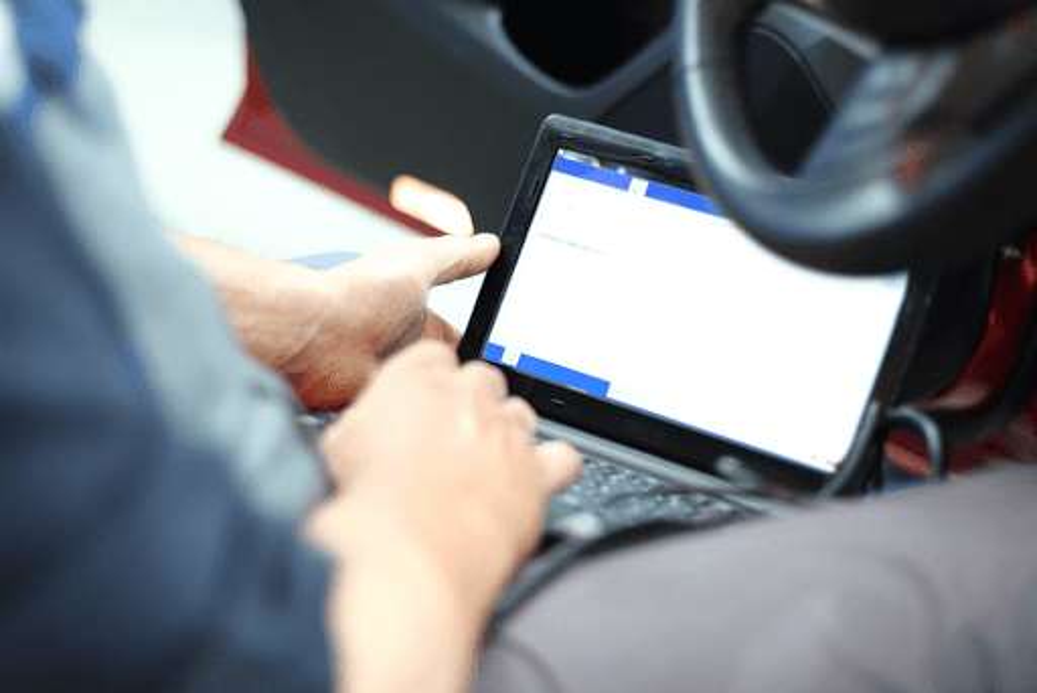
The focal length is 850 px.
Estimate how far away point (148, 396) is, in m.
0.326
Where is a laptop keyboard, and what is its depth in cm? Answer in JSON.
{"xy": [628, 501], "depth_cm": 64.9}
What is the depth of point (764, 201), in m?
0.415
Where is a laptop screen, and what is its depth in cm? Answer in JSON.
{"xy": [689, 317], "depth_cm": 72.8}
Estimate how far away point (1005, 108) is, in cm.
36.3
